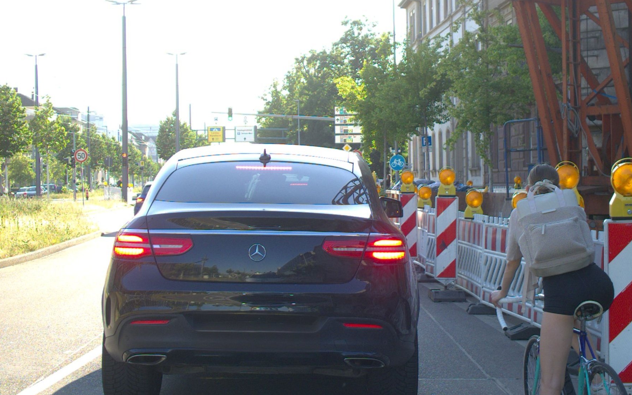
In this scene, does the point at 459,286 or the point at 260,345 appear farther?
the point at 459,286

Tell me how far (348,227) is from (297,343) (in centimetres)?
73

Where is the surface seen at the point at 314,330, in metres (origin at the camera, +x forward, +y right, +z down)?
(7.00, -0.01, 0.76)

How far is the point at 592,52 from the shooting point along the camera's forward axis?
15669mm

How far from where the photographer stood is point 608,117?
1589 cm

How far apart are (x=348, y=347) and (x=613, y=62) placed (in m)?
11.6

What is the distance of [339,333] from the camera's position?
700 cm

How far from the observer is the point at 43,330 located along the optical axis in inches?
466

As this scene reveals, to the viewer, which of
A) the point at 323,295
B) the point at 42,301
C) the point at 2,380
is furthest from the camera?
the point at 42,301

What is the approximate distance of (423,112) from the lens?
4290cm

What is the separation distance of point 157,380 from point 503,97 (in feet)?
80.2

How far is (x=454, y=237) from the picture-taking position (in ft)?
50.3

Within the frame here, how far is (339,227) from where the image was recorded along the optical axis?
705 cm

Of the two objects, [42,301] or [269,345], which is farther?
[42,301]

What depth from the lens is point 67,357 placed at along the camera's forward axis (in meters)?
10.1

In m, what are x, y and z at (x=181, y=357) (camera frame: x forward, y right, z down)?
(6.95, -0.76, 0.90)

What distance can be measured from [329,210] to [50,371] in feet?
10.6

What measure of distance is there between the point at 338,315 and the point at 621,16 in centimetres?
1170

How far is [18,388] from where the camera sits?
8.72 meters

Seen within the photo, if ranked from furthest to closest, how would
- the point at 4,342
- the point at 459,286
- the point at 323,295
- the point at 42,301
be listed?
1. the point at 459,286
2. the point at 42,301
3. the point at 4,342
4. the point at 323,295

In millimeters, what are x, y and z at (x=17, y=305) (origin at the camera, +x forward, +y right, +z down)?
(14063, -3445, 1242)

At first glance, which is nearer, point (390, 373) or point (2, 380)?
point (390, 373)

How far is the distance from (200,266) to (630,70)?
9130mm
